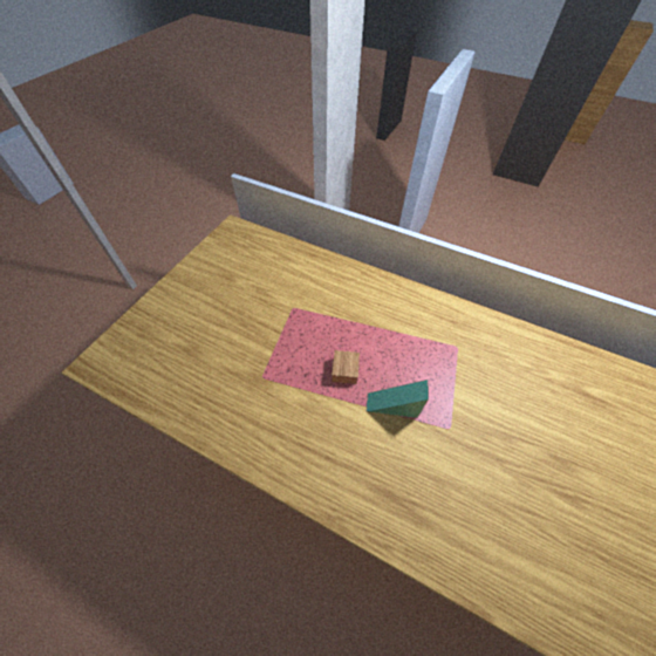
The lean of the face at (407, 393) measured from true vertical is 49 degrees.
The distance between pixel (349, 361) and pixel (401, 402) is 7.5 inches.
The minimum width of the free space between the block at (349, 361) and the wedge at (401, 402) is 1.6 inches.
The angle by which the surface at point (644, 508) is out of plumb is 90 degrees.
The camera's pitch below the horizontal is 55 degrees.
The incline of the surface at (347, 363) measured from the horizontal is 0 degrees.
